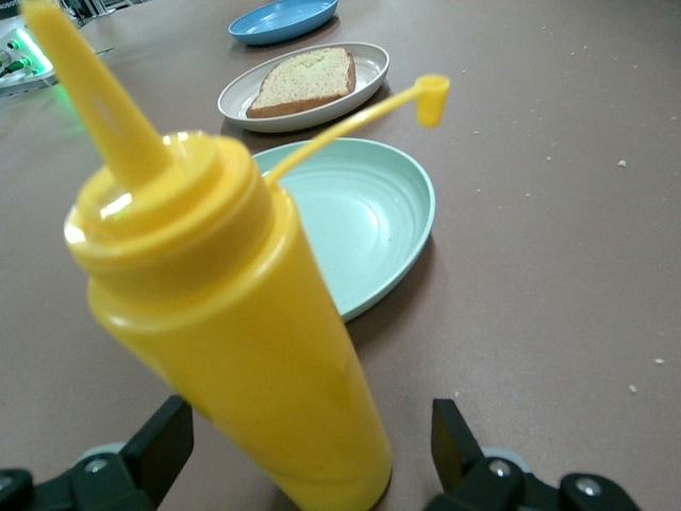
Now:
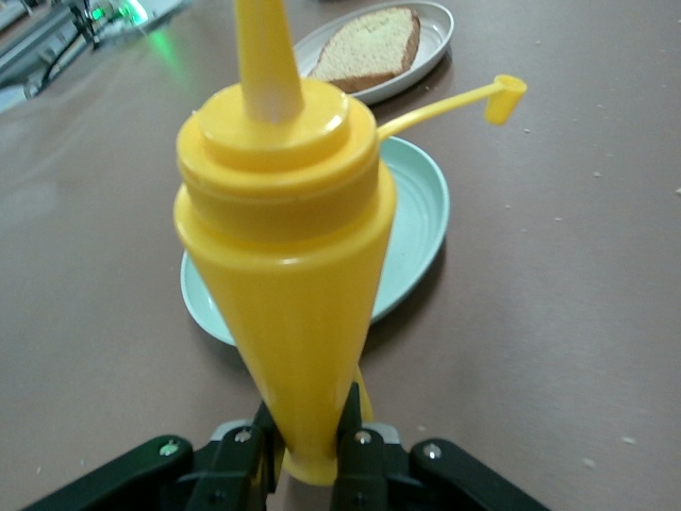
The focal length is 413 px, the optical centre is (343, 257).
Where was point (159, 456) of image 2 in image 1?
on the gripper
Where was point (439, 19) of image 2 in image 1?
[373, 56]
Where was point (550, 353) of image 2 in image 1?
[561, 304]
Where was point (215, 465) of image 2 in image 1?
on the gripper
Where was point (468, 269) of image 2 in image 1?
[459, 246]
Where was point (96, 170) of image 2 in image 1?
[2, 210]
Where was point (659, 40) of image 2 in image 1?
[561, 66]
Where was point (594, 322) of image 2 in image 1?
[590, 271]
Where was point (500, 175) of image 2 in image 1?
[463, 168]
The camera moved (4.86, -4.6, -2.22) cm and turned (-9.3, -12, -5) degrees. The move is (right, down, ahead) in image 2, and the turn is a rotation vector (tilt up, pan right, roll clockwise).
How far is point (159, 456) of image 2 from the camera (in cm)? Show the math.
Same point in image 1: it moves with the camera, so can't triangulate
Estimated depth ~ 10.6 cm
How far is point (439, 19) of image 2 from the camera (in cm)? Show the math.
Same point in image 1: (373, 56)
Lens distortion: small
Corrected for the turn = (373, 56) rotated by (9.3, 12, 5) degrees = (494, -39)
Shift in y = -39 - 19 = -58 px
Pixels from centre = -39 - 257 = -296 px
Depth = (focal length * move down - pixels from centre * move ahead) / shift = (413 * (-4.6) - (-296) * (-2.22)) / (-58) = (-1899.8 - 657.12) / (-58) = -2556.92 / (-58) = 44.1 cm
